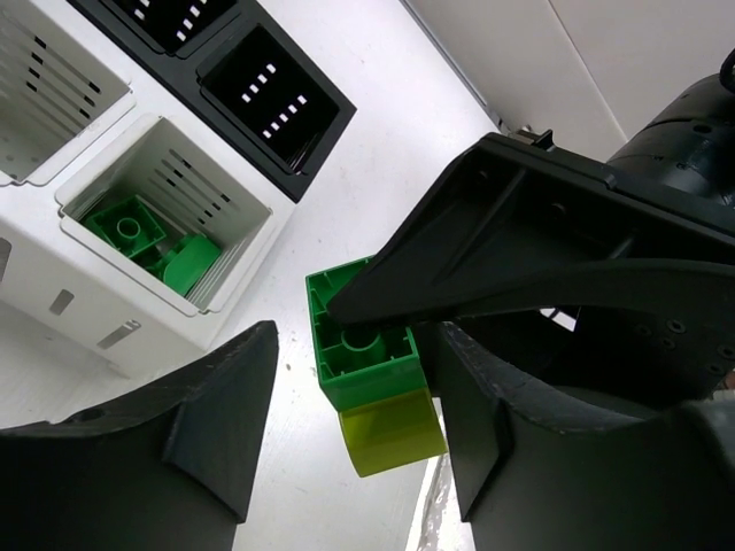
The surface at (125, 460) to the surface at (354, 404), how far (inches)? about 3.6 in
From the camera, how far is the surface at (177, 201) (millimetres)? about 285 mm
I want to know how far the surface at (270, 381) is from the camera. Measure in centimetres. about 14.3 cm
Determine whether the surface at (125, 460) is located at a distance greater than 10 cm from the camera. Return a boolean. false
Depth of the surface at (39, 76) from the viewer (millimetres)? about 241 mm
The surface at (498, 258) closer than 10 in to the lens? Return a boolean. true
